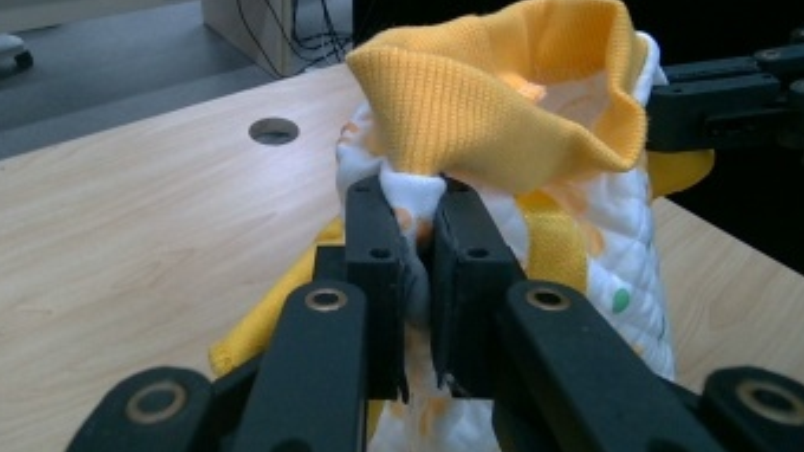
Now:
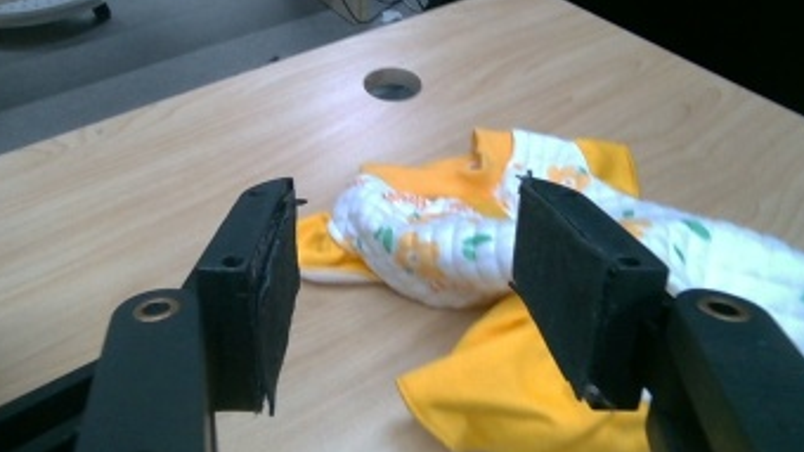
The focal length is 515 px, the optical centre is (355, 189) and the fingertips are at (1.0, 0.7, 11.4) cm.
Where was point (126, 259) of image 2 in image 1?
[16, 276]
